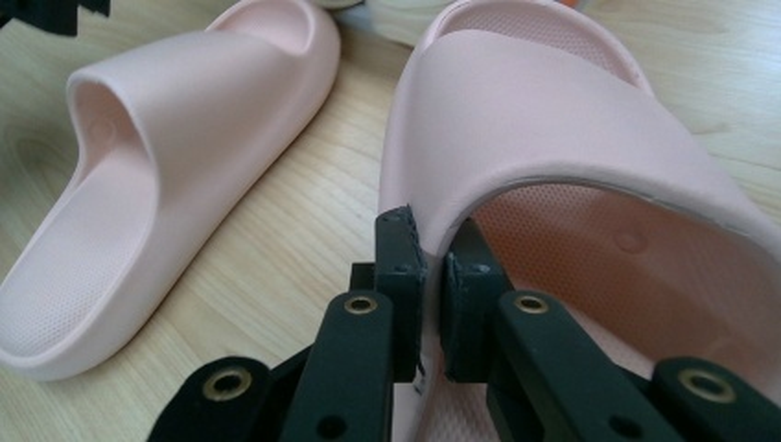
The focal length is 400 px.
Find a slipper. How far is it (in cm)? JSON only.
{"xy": [194, 107], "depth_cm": 19.8}
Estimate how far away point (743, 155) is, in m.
0.18
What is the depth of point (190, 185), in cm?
20.5
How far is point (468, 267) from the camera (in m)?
0.08
